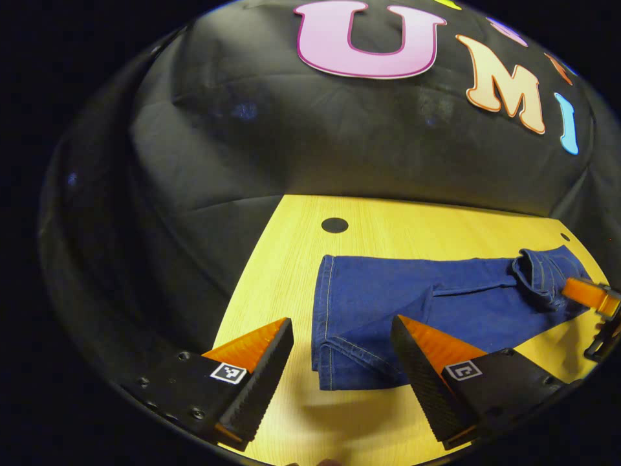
Need the farther of pixel column 411, row 133 and pixel column 173, row 171 from the camera. -> Pixel column 173, row 171.
What is the depth value of pixel column 261, row 189? -> About 0.470 m.
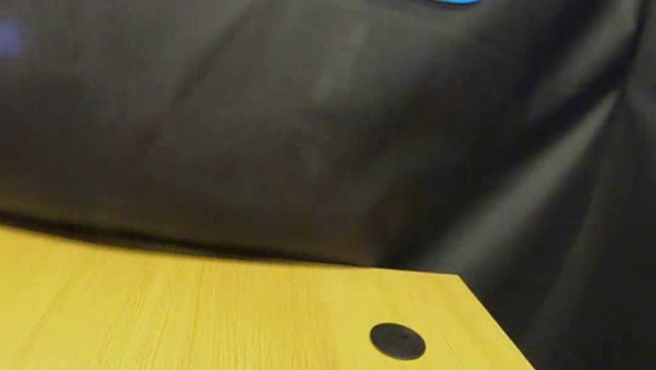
Need the farther of pixel column 521, row 104 and pixel column 18, row 219 from the camera. -> Pixel column 521, row 104.
What is the depth value of pixel column 599, row 269? -> About 0.543 m.
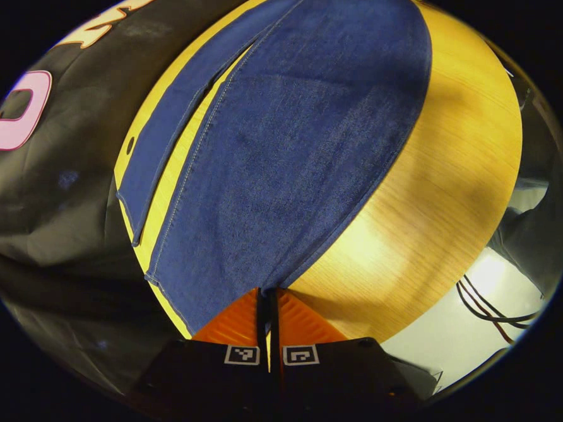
Need the farther of pixel column 151, row 151 and pixel column 376, row 210 from the camera. -> Pixel column 151, row 151.
What is the depth value of pixel column 187, row 298? -> About 0.187 m.
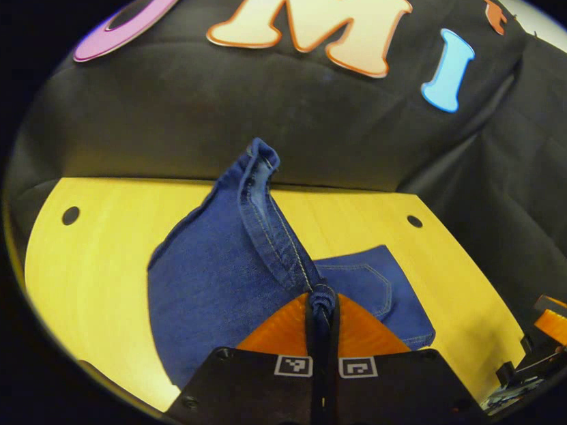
Need the farther of pixel column 303, row 132 and pixel column 477, row 217 from the camera. -> Pixel column 477, row 217.
What is the depth value of pixel column 361, row 142? -> About 0.447 m.
